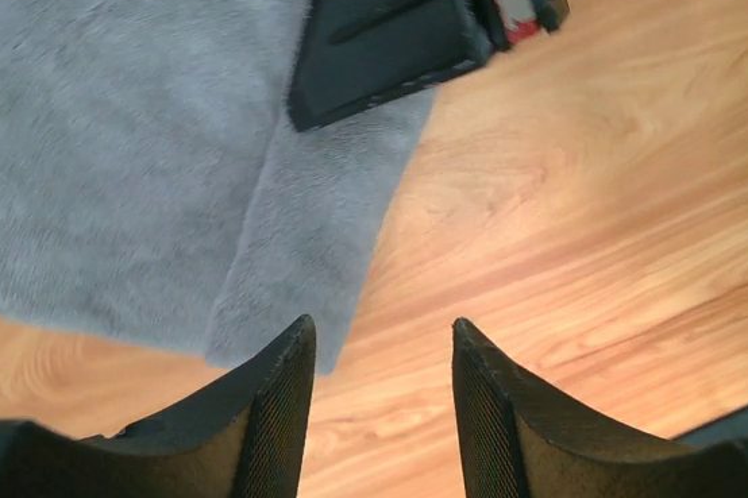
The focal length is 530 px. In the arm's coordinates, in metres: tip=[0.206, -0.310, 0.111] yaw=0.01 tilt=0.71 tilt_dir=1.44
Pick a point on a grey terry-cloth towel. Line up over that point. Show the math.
Grey terry-cloth towel: pixel (139, 199)
Spot straight below the gripper: (364, 287)
Offset right in the picture ≈ -0.088 m
Offset up in the picture ≈ 0.035 m
Picture right, in the arm's axes = (cos(yaw), sin(yaw)) = (cos(0.01), sin(0.01)) = (1.000, 0.010)
Picture up, in the arm's axes = (-sin(yaw), cos(yaw)) = (-0.010, 1.000)
Move = offset right × picture right + offset up × picture up = -0.088 × (1.000, 0.010) + 0.035 × (-0.010, 1.000) = (-0.088, 0.034) m
New position = tip + move = (0.206, -0.310) + (-0.088, 0.034) = (0.118, -0.276) m
Length of the move = √((-0.088)² + 0.034²) = 0.094 m
Lined up before the move (within 0.02 m)? 0.094 ≥ 0.02, so no
